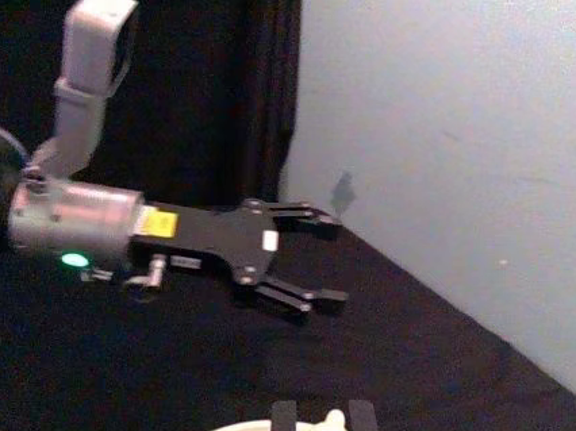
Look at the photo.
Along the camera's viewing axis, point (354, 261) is 706 mm out.
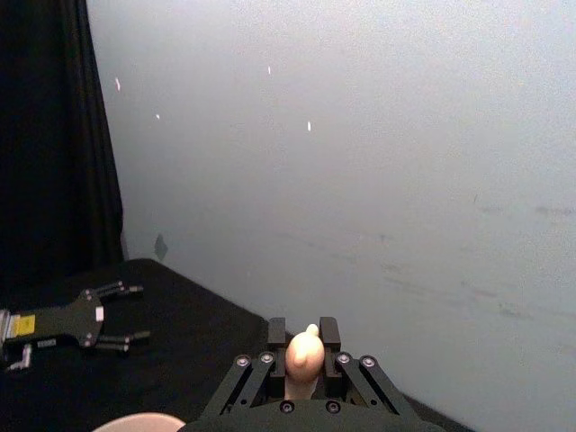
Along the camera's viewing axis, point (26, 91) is 851 mm out.
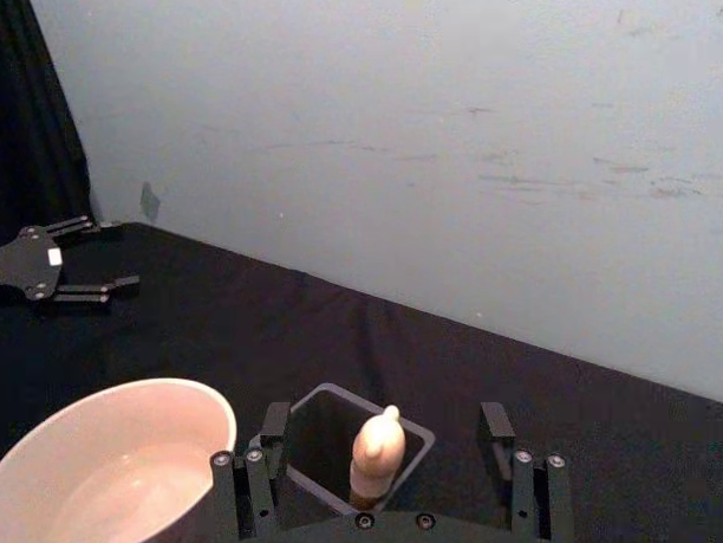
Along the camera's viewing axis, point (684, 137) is 329 mm out.
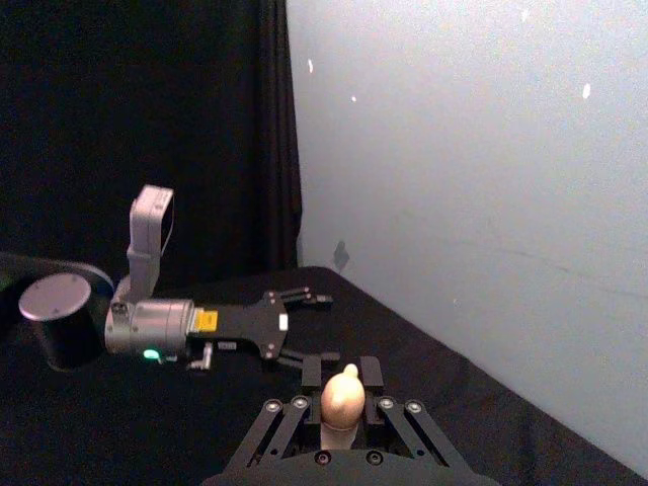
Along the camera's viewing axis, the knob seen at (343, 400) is 139 mm out.
